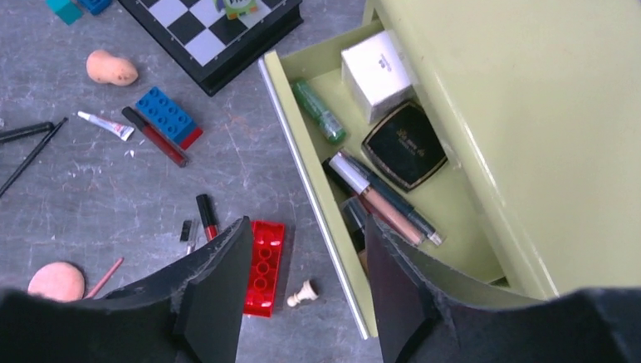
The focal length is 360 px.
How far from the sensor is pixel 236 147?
42.4 centimetres

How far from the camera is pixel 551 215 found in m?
0.22

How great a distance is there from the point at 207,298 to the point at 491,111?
221 mm

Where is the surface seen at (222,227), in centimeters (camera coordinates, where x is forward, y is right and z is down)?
(40.1, -11.1, 5.1)

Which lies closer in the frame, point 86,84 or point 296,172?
point 296,172

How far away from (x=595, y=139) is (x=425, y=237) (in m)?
0.14

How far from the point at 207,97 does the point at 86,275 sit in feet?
0.80

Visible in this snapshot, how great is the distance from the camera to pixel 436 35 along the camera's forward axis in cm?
25.5

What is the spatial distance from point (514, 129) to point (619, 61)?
0.251 ft

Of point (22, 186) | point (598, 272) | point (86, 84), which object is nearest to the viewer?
point (598, 272)

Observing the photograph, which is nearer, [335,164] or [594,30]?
[594,30]

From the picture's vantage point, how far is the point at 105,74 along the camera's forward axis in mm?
417

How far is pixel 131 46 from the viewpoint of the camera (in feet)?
1.50

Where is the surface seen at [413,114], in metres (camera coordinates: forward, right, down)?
(0.328, 0.084, -0.061)

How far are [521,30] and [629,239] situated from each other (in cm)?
14.6

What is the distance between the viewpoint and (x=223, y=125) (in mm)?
431

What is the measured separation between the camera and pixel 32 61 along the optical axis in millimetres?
454

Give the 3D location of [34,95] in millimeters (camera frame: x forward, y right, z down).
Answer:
(442, -362, -109)

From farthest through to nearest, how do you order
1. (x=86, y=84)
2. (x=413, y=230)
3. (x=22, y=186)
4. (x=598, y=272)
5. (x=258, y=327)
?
1. (x=86, y=84)
2. (x=22, y=186)
3. (x=258, y=327)
4. (x=413, y=230)
5. (x=598, y=272)

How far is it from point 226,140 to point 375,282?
0.35 meters

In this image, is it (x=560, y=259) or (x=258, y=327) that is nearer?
(x=560, y=259)

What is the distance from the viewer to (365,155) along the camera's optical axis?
1.103ft

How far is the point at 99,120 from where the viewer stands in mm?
424
